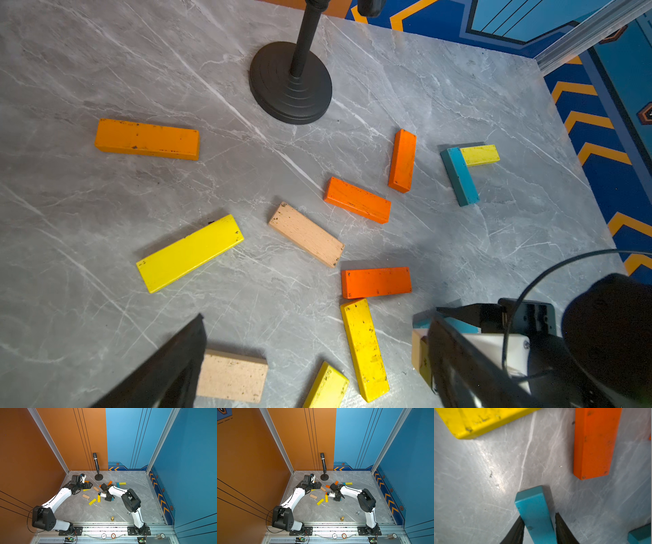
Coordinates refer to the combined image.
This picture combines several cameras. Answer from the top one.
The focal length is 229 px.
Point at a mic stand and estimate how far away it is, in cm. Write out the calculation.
Pixel: (291, 85)
Edge pixels: (250, 63), (322, 62)
Size in pixels = √((322 - 250)² + (63 - 62)²) = 72 px
Physical size ≈ 9.9 cm
Distance = focal length × physical size / size in pixels = 229 × 9.9 / 72 = 31.5 cm
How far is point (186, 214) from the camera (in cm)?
23.8
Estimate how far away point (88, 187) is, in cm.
21.7
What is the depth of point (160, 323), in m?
0.208
